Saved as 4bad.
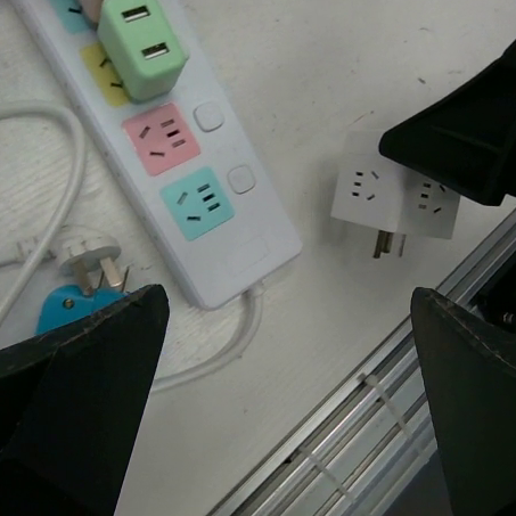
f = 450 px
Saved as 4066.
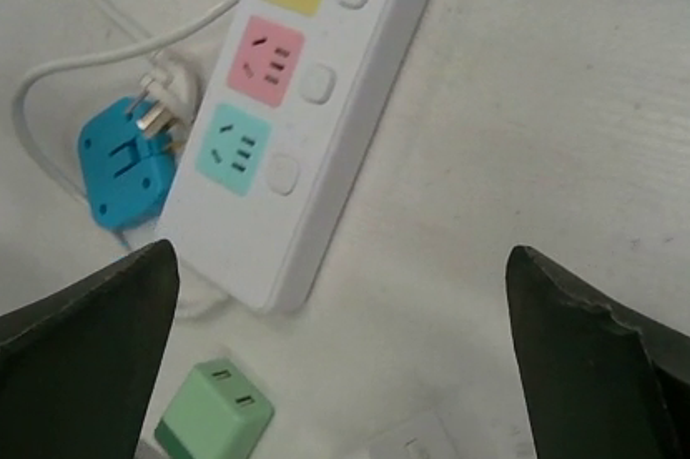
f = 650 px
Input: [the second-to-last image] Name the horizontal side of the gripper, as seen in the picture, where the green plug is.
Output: Left.
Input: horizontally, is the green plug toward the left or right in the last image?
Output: Left.
